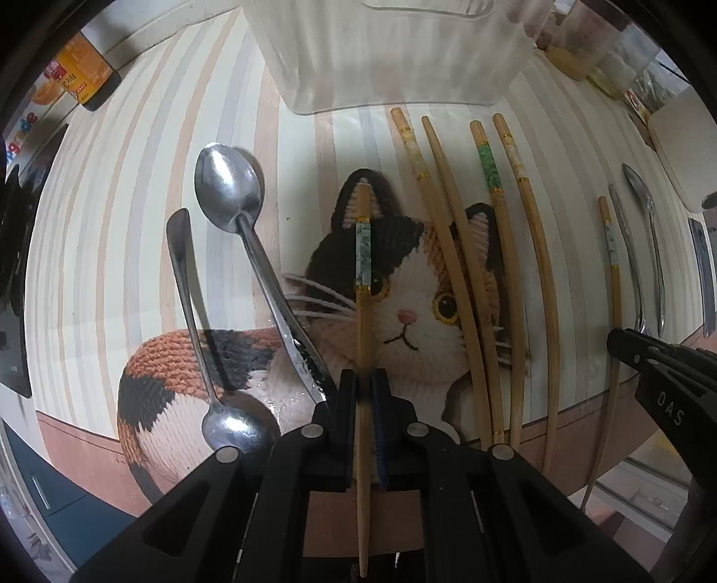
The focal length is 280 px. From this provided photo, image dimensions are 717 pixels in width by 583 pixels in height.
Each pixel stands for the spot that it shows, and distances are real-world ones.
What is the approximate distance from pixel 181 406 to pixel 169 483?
0.069 metres

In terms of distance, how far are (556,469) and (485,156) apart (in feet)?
0.682

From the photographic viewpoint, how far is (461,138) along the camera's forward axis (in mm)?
140

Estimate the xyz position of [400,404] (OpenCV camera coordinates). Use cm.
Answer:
(1.3, 3.3, 8.7)

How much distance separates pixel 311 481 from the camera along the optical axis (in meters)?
0.061

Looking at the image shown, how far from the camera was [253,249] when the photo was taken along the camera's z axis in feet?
0.437

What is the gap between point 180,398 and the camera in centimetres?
12.9

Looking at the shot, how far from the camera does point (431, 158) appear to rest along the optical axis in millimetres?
139

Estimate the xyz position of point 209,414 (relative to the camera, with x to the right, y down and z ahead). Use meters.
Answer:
(-0.083, 0.060, 0.126)

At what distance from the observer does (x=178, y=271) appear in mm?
133

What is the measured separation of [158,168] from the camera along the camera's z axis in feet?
0.457

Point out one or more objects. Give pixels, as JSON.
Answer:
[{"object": "clear plastic container", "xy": [395, 58]}, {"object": "dark sauce bottle", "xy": [85, 76]}, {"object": "pale green band", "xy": [364, 278]}]

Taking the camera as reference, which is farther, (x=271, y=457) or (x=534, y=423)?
(x=534, y=423)

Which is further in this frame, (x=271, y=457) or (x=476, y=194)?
(x=476, y=194)

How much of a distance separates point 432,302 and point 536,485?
98 millimetres

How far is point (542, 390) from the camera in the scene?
12.9cm

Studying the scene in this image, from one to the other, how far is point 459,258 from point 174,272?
161 millimetres
